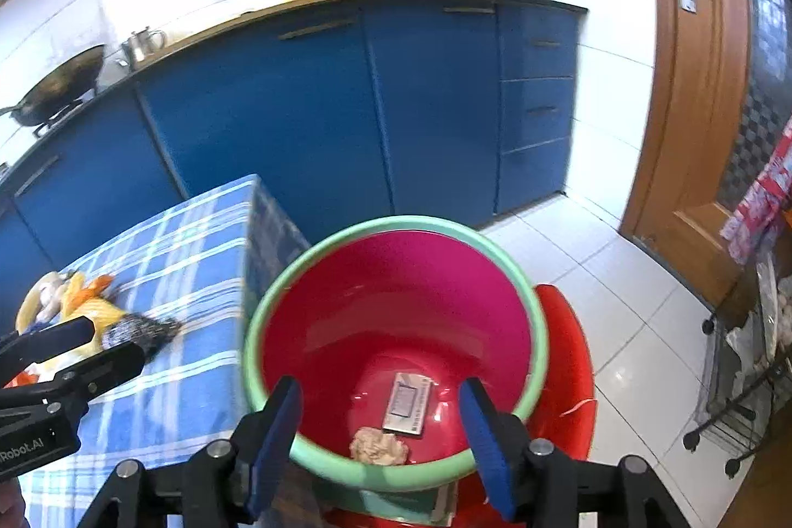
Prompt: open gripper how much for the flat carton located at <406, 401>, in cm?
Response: approx. 5.4cm

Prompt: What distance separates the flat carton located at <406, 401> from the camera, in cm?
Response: approx. 44.6cm

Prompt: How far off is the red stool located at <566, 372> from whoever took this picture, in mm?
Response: approx. 261mm

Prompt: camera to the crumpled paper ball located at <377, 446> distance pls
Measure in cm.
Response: approx. 38.5cm

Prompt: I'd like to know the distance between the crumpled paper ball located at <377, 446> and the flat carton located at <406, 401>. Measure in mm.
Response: approx. 83mm

